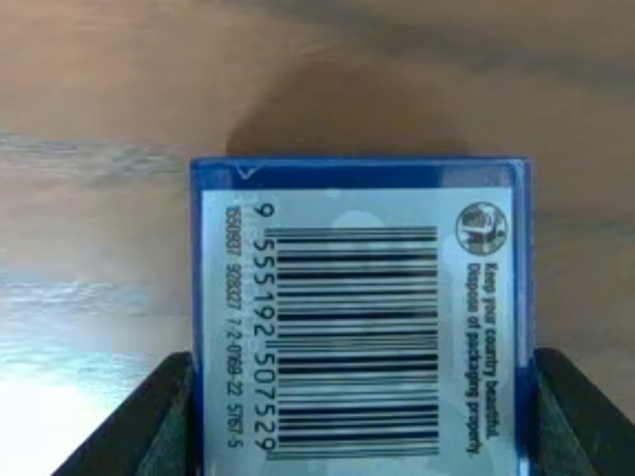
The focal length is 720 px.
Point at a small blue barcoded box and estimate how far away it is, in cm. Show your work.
Pixel: (363, 255)
Endpoints: (194, 354), (533, 351)
Apparent size = sqrt((533 - 194)^2 + (354 - 351)^2) = 339 px
Real size: about 3.7 cm
Depth = focal length * real size / apparent size = 720 * 3.7 / 339 = 7.9 cm
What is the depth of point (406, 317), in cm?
7.7
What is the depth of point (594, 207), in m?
0.104
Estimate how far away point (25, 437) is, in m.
0.100
